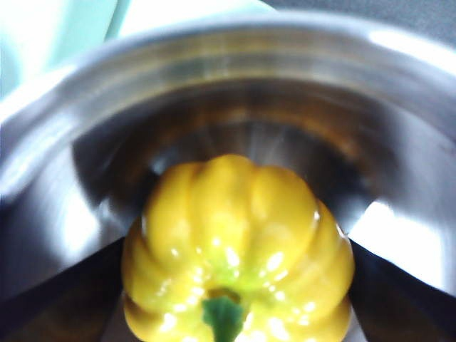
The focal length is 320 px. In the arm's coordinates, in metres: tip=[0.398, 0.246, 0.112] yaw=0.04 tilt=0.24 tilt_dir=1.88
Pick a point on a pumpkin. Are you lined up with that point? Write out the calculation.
Pumpkin: pixel (237, 249)
Going straight down, the gripper lands at: (236, 247)
Gap right in the image ≈ 0.003 m
Gap up in the image ≈ 0.016 m
Image right, in the arm's axes = (cos(yaw), sin(yaw)) = (cos(0.04), sin(0.04)) = (0.999, 0.040)
Image up, in the arm's axes = (-sin(yaw), cos(yaw)) = (-0.040, 0.999)
Move = gap right × image right + gap up × image up = 0.003 × (0.999, 0.040) + 0.016 × (-0.040, 0.999) = (0.002, 0.016) m
Goal = tip + move = (0.398, 0.246) + (0.002, 0.016) = (0.400, 0.262) m
Distance to move = √(0.002² + 0.016²) = 0.016 m
Lined up (within 0.02 m)? 0.016 < 0.02, so yes
